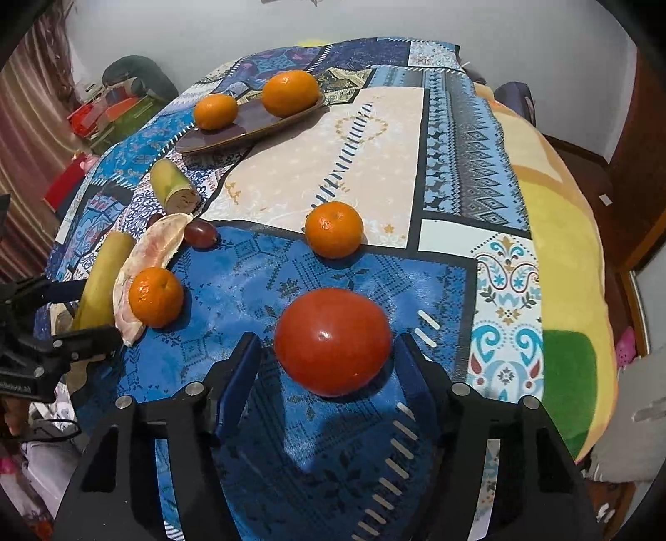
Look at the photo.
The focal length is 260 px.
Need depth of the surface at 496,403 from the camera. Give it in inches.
2.5 inches
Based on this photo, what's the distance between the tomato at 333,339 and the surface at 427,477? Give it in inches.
3.2 inches
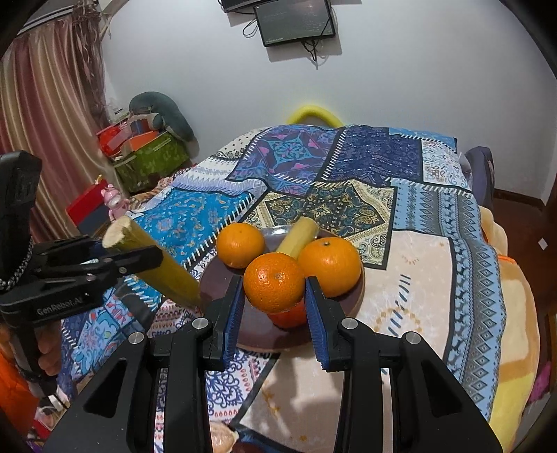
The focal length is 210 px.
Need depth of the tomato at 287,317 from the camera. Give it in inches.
7.1 inches
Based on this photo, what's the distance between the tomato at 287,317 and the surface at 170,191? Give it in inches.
17.6 inches
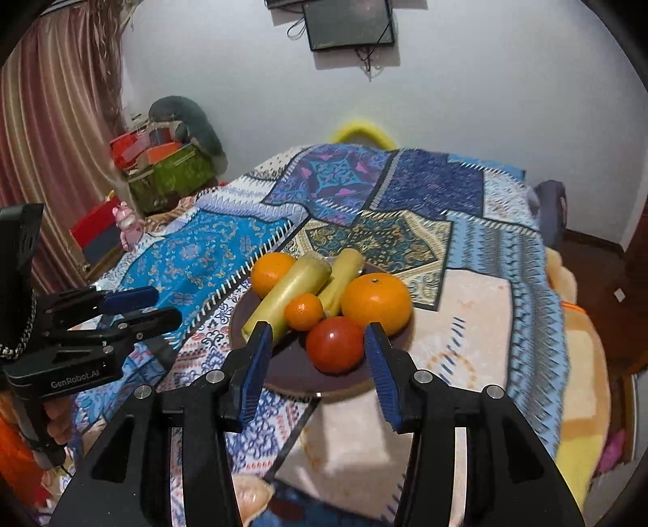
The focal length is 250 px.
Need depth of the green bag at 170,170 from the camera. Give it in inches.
47.2 inches
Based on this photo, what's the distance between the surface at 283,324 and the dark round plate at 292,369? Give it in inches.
1.7 inches
